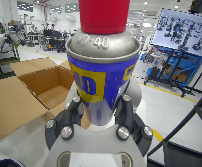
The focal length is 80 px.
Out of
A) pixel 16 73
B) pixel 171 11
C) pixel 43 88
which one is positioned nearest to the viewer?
pixel 16 73

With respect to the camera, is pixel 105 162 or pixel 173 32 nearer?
pixel 105 162

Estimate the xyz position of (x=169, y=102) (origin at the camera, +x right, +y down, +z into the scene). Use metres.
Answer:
(1.562, 0.466, 1.548)

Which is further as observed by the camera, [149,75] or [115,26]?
[149,75]

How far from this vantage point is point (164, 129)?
0.991 m

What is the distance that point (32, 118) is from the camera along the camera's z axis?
0.190 meters

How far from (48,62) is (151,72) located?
2.602 meters

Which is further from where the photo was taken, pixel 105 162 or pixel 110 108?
pixel 110 108

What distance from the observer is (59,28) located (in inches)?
213.25

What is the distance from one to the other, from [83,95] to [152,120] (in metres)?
1.471

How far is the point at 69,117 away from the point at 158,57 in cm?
306.1

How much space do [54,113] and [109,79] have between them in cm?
23.3

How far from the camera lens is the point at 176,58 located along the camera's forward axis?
198.7 centimetres

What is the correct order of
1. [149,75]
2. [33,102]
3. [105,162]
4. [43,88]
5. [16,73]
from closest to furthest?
[105,162], [33,102], [16,73], [43,88], [149,75]

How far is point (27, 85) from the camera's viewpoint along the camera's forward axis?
39.8 centimetres

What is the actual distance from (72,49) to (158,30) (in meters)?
2.610

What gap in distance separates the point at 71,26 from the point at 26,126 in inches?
261.24

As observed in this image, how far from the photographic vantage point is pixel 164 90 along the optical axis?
1.970 meters

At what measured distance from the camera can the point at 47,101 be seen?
0.438 m

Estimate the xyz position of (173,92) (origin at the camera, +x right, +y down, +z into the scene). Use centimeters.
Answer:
(204.0, 32.6, 190.0)

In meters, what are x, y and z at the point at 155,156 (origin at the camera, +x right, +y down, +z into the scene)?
(0.604, 0.799, 0.699)

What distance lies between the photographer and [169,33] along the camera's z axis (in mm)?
1659

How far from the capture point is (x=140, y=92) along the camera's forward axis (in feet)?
0.303
